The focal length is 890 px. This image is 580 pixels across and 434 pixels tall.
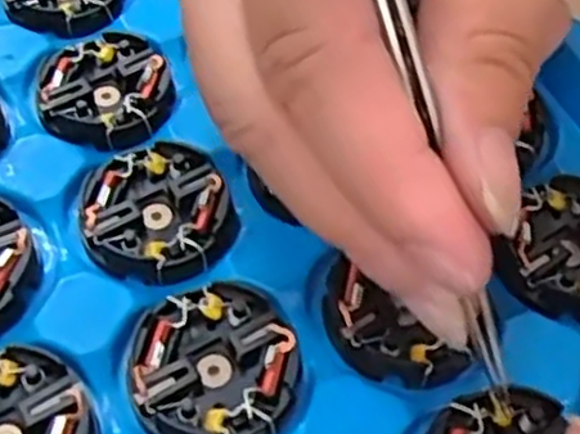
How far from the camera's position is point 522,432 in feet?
0.546

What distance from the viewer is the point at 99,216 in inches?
7.21

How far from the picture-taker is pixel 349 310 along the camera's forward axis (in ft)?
0.575

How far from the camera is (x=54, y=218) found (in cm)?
18.8

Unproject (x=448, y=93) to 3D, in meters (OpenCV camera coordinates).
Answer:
(0.025, -0.020, 0.140)

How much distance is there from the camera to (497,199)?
137 mm

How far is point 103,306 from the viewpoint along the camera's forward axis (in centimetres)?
17.5

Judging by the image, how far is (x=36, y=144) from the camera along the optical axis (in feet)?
0.648

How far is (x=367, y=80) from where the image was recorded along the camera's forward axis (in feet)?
0.436

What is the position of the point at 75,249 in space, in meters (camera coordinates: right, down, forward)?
(-0.045, 0.007, 0.186)

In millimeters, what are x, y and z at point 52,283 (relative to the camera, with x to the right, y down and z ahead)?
(-47, 13, 178)

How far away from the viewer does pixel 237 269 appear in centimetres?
18.3
